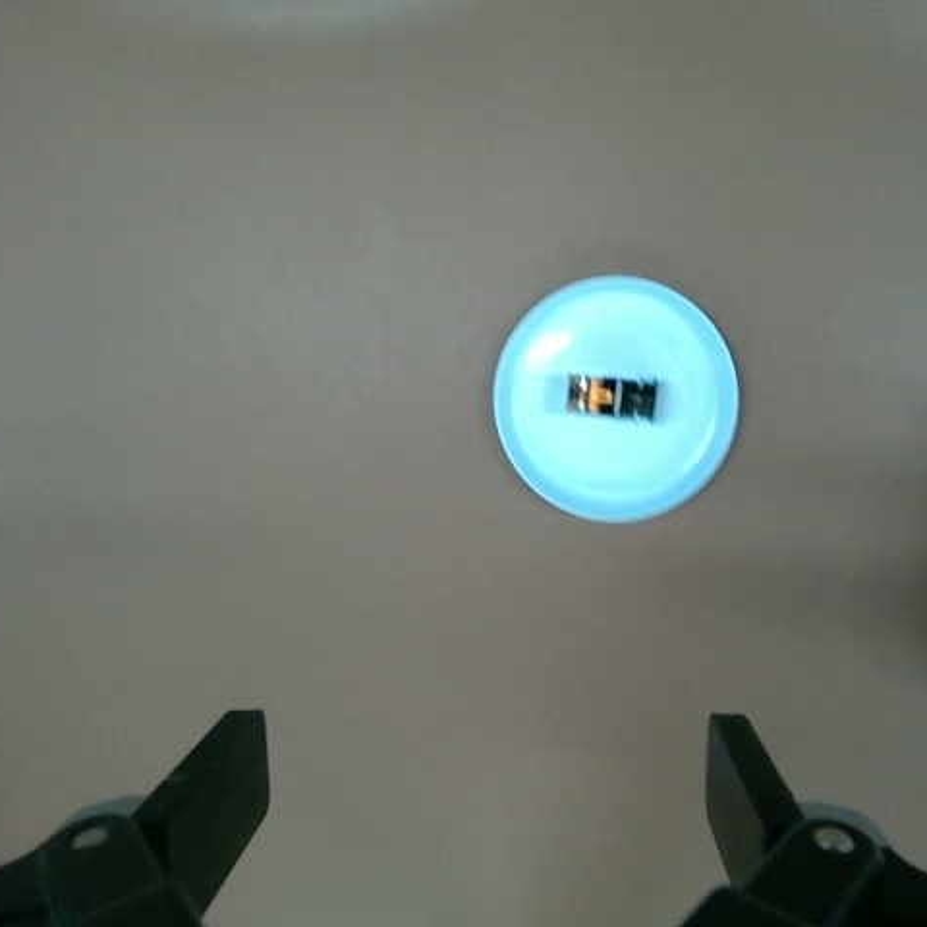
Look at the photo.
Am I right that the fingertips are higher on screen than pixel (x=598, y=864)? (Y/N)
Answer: Y.
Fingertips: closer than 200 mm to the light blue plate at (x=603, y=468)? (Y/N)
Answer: N.
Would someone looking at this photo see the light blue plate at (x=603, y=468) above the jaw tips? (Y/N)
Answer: Y.
